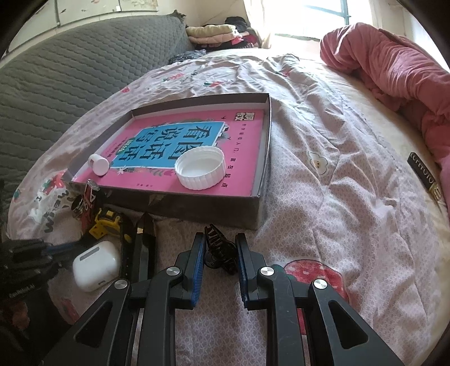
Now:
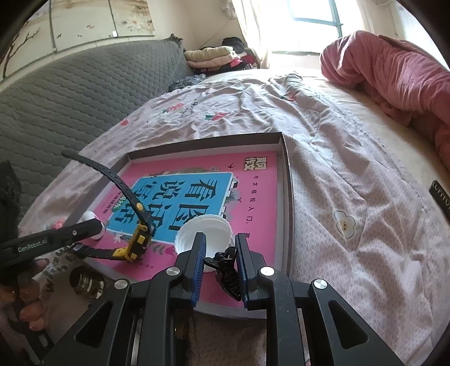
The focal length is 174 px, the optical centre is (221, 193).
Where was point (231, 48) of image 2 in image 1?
[233, 26]
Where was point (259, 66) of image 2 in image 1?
[260, 46]
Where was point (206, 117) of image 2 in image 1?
[204, 84]
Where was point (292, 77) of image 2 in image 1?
[289, 57]
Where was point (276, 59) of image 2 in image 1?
[278, 41]
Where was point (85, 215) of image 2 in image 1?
[92, 156]
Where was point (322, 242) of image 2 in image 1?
[295, 165]
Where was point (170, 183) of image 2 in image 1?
[171, 129]
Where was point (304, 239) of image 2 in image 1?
[280, 161]
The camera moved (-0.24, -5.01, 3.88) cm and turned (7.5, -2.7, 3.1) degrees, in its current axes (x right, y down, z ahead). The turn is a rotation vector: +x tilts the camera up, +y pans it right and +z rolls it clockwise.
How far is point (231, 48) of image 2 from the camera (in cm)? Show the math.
Same point in image 1: (233, 26)
Lens distortion: too large to triangulate
Depth ~ 136.1 cm
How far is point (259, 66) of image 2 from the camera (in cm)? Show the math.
Same point in image 1: (260, 46)
Lens distortion: too large to triangulate
Depth ~ 188.7 cm
